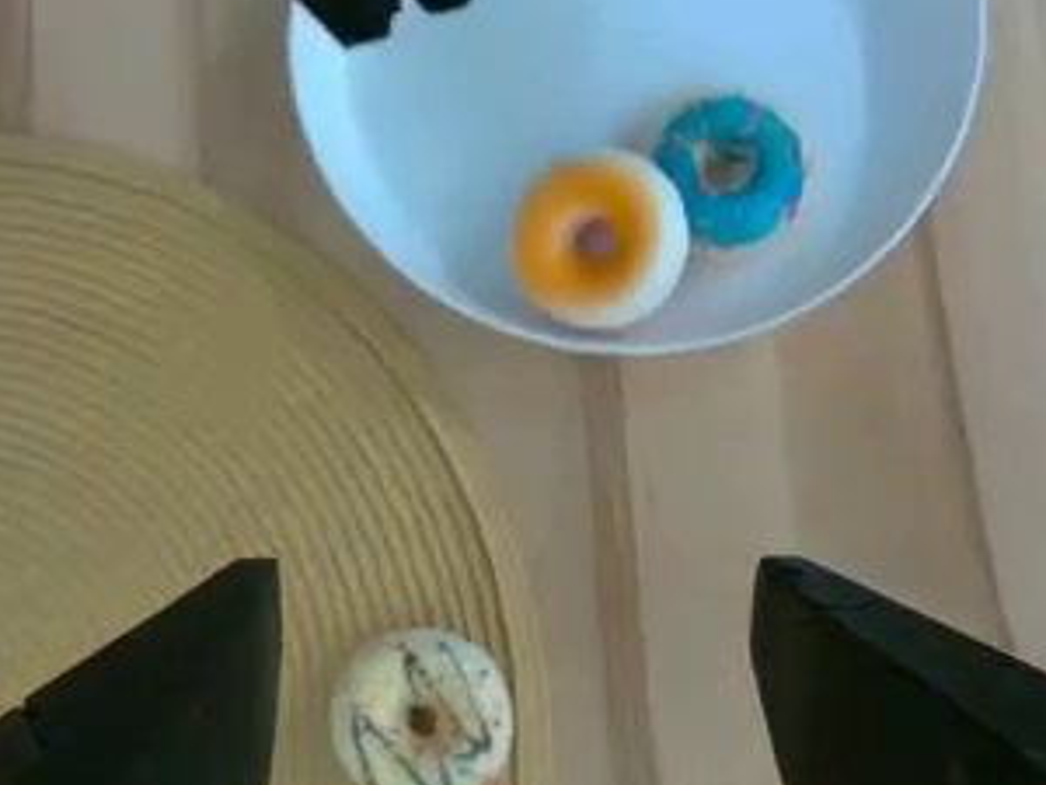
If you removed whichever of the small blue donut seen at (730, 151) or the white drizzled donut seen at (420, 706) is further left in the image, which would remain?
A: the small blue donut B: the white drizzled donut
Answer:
A
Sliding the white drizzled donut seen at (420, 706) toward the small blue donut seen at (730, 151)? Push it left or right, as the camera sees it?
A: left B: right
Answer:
B
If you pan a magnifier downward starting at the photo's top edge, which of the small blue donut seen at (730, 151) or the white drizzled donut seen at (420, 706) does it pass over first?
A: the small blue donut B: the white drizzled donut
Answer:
A
